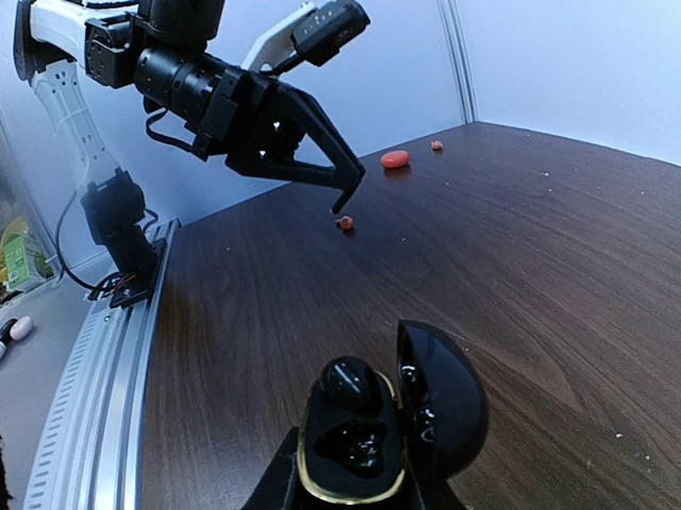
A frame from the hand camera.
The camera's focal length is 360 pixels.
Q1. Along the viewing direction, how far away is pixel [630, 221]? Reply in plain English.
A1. From where the picture was taken, pixel [630, 221] is about 29.1 cm away.

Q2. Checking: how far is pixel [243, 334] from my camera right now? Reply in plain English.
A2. The image puts pixel [243, 334] at a depth of 30.8 cm.

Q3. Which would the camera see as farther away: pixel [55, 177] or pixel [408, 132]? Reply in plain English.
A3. Of pixel [55, 177] and pixel [408, 132], the one with the larger depth is pixel [408, 132].

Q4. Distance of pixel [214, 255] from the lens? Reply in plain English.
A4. Measured from the camera, pixel [214, 255] is 47.7 cm away.

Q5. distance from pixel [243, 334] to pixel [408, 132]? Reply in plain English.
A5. Straight-line distance, pixel [243, 334] to pixel [408, 132]: 64.6 cm.

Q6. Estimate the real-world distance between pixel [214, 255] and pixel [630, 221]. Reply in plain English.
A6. Measured point to point, pixel [214, 255] and pixel [630, 221] are 51.2 cm apart.

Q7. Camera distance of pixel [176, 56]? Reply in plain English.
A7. The camera's distance to pixel [176, 56] comes out to 22.7 cm.

